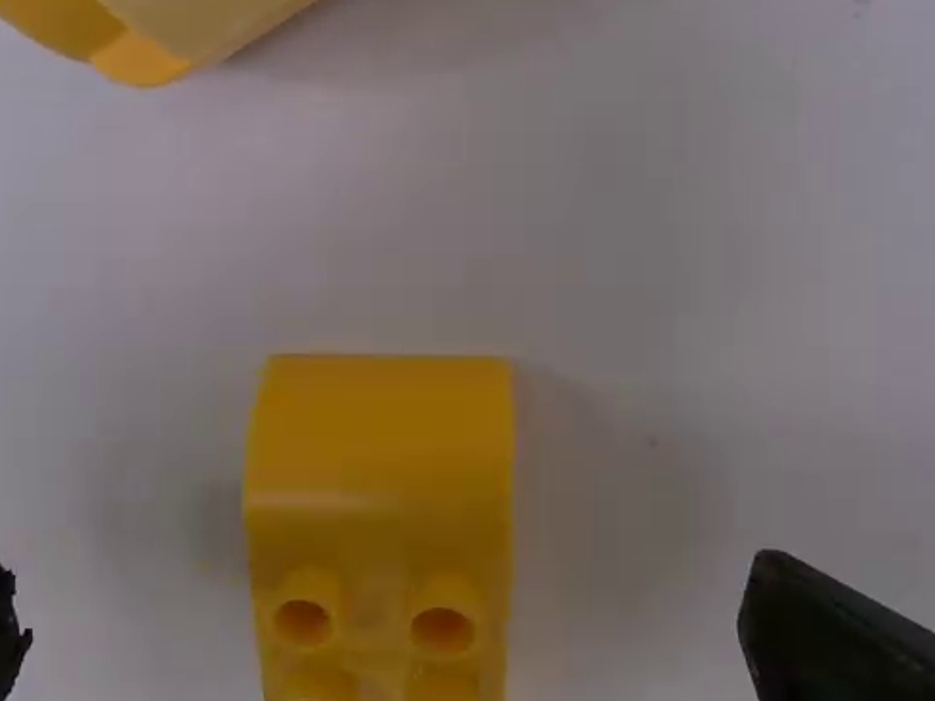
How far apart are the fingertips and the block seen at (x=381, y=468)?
2.2 cm
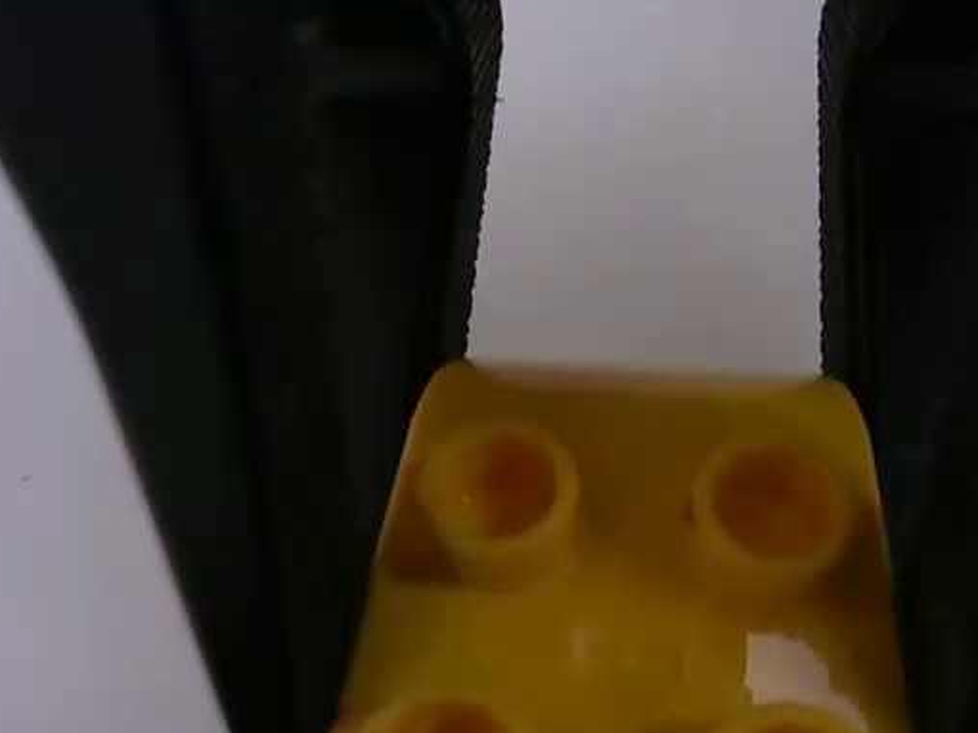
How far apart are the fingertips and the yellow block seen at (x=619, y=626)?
4.2 cm
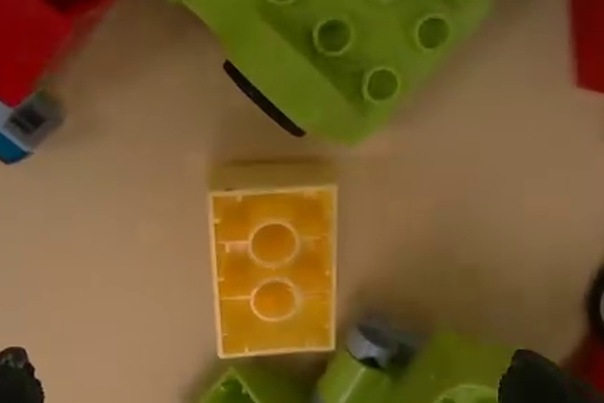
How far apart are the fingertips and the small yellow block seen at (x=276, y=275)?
5.3 cm
